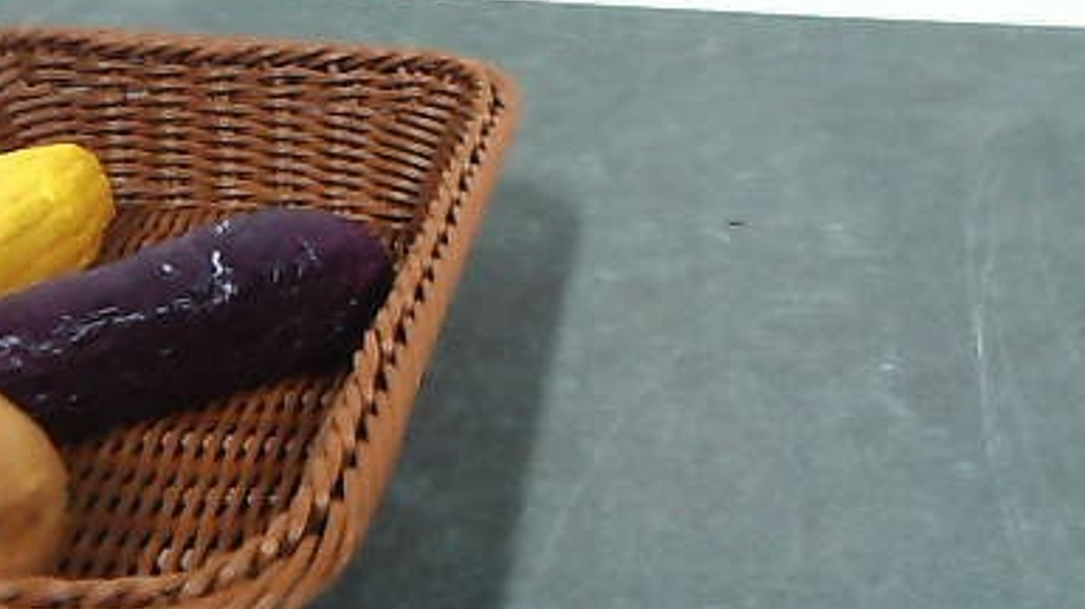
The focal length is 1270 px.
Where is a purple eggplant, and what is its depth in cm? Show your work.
Location: (263, 297)
Edges: (137, 256), (181, 407)
Apparent size = sqrt((181 - 137)^2 + (407 - 256)^2) = 157 px
Real size ≈ 4.0 cm
Depth = focal length * real size / apparent size = 1270 * 4.0 / 157 = 32.4 cm
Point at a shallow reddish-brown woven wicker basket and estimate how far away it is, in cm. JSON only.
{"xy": [218, 514], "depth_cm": 31.0}
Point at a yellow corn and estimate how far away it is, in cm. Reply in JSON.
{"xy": [12, 221], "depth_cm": 35.2}
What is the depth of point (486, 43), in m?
0.645
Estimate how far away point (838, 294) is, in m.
0.450
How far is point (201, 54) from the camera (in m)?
0.423
